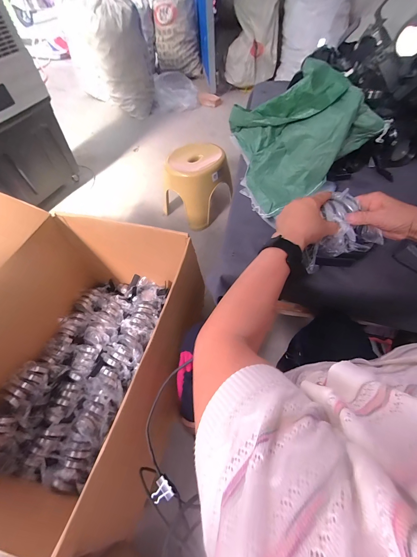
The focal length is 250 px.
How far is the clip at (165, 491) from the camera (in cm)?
40.0
